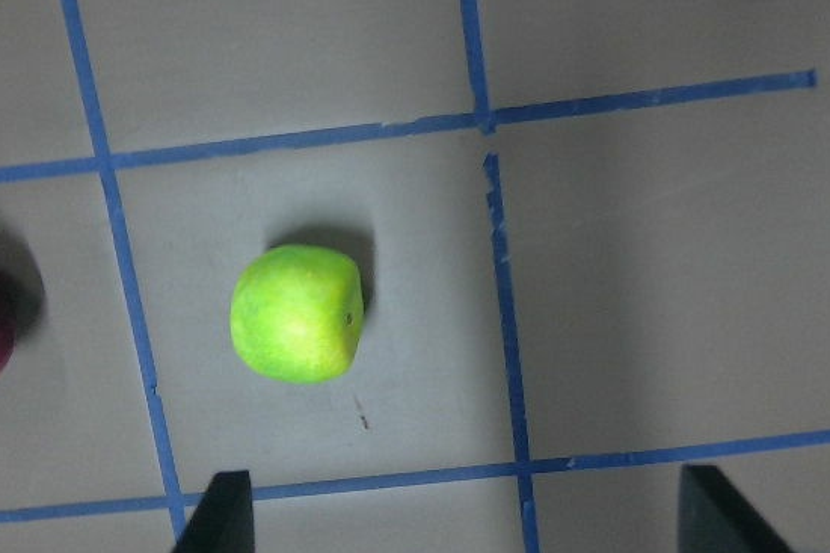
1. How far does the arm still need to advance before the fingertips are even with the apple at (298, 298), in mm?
Around 222 mm.
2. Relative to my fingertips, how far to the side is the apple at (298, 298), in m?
Left by 0.074 m.
